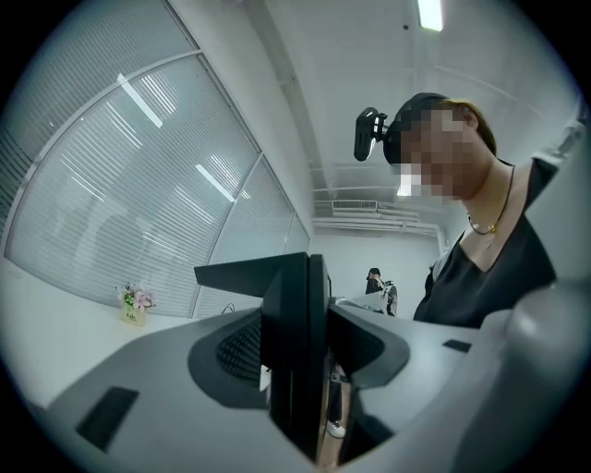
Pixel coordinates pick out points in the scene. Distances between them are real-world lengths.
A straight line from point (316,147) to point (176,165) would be 2.23 metres long.
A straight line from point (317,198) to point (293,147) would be 1.48 metres long.
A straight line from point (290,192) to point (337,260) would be 1.78 metres long.
